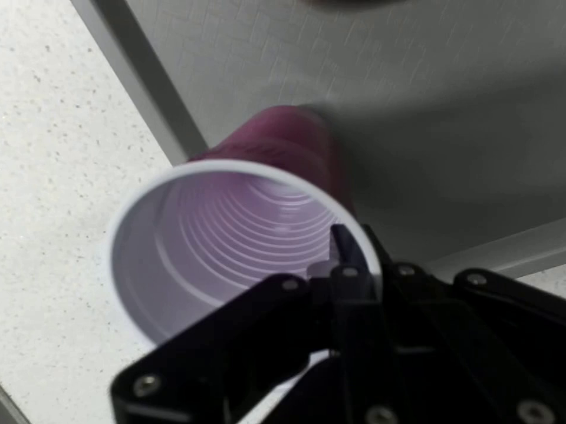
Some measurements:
Tell me the distance from the camera to the point at 187,54.
A: 380 mm
B: 236 mm
B
Say the depth of the point at 115,53.
A: 460 mm
B: 226 mm
C: 938 mm
B
In this picture, how far from the camera is the point at 270,41?
A: 230 mm
B: 383 mm
A
